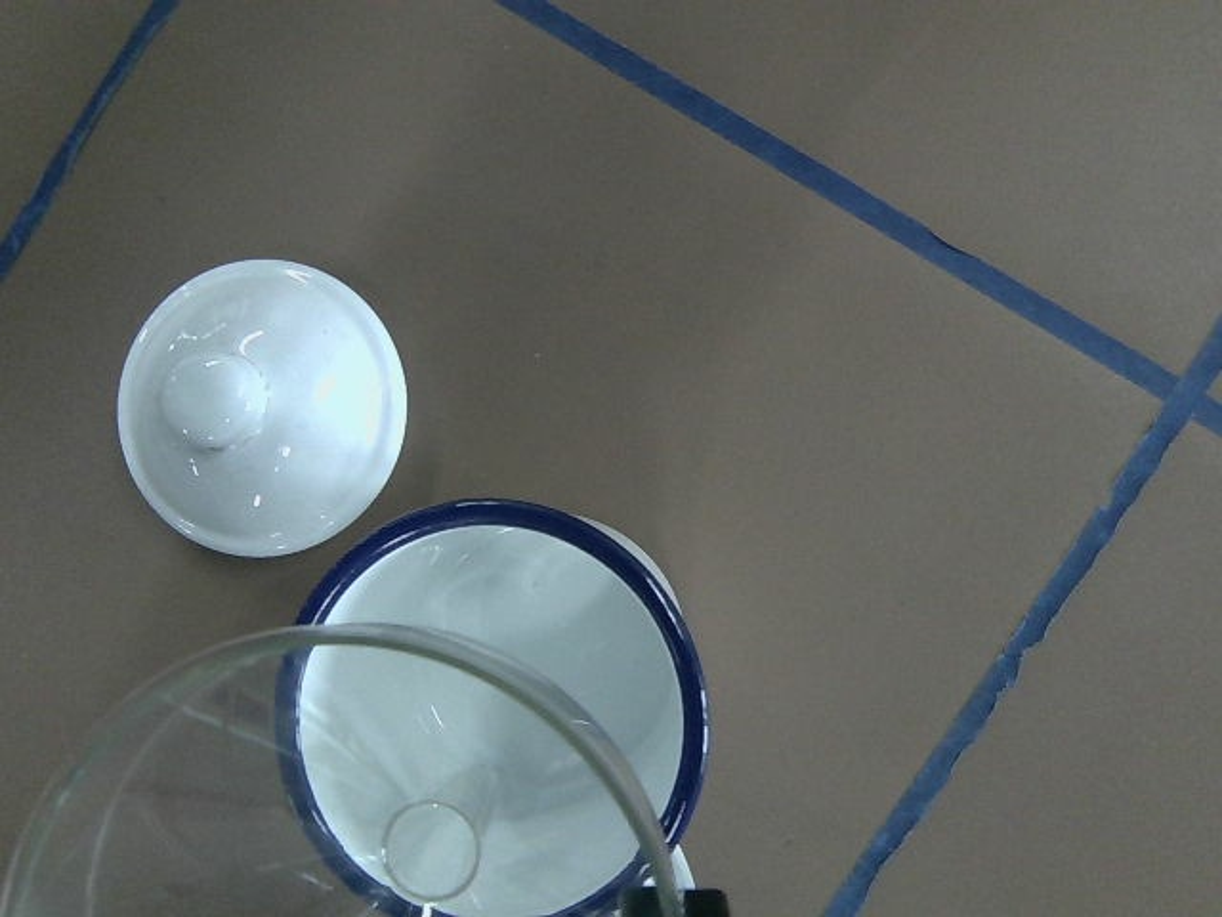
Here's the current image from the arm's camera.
Query: need width of the round white knobbed lid
(Unit: cm) No need to be exact.
Result: My estimate is 11 centimeters.
